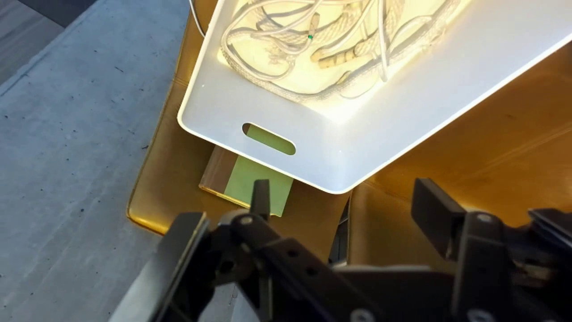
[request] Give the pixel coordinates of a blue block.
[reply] not in this picture
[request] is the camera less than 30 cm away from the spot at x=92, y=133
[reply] no
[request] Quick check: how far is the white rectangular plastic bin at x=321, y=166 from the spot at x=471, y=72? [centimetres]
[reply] 26.6 cm
